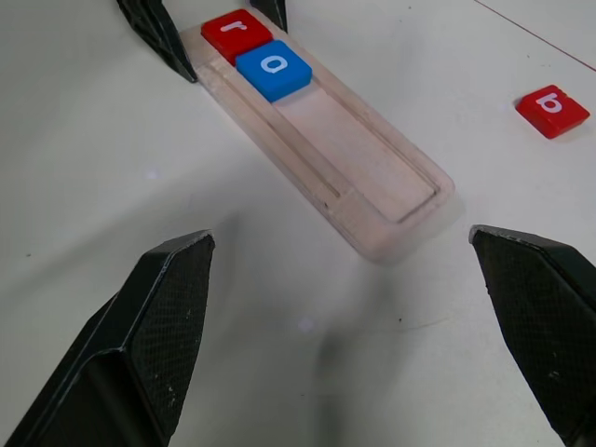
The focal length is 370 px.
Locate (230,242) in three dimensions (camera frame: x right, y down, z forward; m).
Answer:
(-0.026, 0.008, 0.151)

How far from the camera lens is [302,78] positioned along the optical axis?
20.3cm

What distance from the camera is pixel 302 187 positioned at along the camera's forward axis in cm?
17.0

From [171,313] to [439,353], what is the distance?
0.113 meters

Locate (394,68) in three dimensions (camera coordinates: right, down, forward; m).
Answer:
(0.063, -0.097, 0.230)

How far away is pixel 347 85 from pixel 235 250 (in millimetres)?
125

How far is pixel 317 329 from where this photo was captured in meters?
0.139

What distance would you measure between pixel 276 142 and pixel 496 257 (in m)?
0.118

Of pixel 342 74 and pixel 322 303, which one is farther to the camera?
pixel 342 74

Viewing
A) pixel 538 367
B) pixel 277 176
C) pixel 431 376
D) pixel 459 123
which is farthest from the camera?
pixel 459 123

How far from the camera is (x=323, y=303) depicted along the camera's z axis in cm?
14.4

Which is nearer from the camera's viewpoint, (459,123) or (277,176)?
(277,176)

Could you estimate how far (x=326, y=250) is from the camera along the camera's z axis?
156 millimetres

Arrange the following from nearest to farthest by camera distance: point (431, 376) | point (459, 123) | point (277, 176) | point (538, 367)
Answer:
point (538, 367) → point (431, 376) → point (277, 176) → point (459, 123)

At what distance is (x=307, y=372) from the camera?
13.3 cm

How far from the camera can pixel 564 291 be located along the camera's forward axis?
6.5 cm

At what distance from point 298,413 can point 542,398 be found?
0.255 feet

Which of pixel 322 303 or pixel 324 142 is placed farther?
pixel 324 142

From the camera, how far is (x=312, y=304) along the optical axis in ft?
0.471

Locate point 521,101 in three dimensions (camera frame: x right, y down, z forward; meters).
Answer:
(0.141, -0.075, 0.225)

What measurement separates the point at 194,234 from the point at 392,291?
9.1 cm

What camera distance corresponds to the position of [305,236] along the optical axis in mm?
158

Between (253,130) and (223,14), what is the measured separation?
97mm
